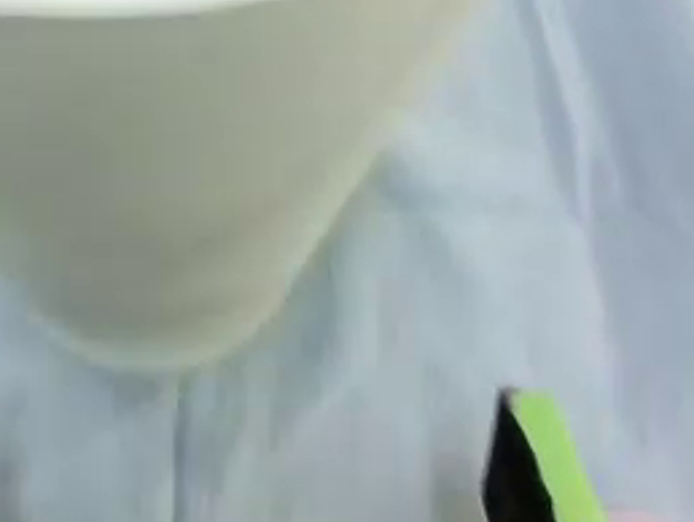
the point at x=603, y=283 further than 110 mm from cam yes
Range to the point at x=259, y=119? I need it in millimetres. 76 mm
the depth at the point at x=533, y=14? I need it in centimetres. 24.6 cm
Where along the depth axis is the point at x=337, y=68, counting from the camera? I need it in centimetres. 7.1 cm
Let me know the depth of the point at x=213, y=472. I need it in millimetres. 197 mm
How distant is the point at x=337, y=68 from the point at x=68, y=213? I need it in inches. 1.5 in
